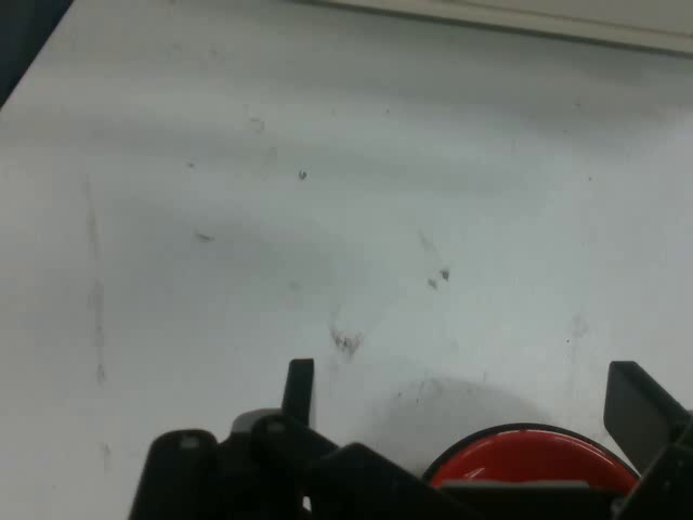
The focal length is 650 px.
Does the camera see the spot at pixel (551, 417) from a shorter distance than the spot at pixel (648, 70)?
yes
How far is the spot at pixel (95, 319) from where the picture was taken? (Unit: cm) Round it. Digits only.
40
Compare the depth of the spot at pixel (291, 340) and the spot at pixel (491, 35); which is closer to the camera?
spot at pixel (291, 340)
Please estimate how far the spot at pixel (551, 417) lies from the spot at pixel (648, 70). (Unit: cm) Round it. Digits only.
31
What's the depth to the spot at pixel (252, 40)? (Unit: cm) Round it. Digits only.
50
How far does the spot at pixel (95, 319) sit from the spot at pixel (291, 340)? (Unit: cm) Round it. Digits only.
12
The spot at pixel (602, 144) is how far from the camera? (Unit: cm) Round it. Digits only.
51
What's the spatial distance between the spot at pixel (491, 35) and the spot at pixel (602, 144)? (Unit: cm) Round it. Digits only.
13
